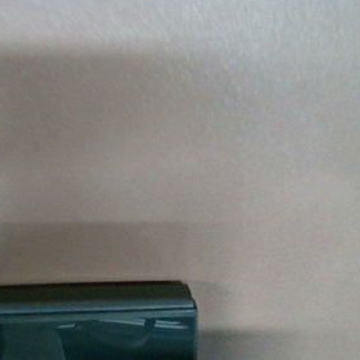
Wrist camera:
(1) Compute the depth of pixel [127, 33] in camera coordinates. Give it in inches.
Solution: 5.1 in.
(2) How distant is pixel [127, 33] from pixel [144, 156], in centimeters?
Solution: 3.3 cm.
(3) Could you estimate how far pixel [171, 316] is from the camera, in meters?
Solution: 0.133 m.
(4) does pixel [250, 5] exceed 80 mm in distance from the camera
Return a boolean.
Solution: True
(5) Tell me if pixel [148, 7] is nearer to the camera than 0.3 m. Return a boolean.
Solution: True
